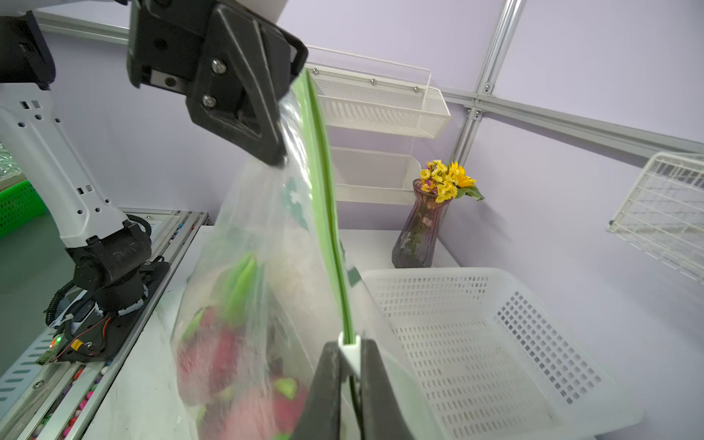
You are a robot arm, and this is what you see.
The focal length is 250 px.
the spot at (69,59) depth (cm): 52.0
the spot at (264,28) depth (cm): 14.6
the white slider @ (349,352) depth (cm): 8.4
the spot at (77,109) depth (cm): 56.4
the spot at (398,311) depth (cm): 49.1
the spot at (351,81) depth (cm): 59.5
